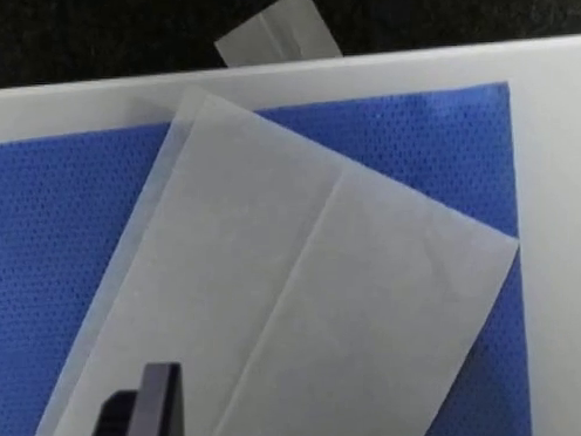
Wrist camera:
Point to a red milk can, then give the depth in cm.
I don't see the red milk can anywhere in the frame.
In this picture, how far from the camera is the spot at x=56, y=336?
35.0 centimeters
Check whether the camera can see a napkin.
yes
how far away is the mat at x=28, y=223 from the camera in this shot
34.5 centimeters
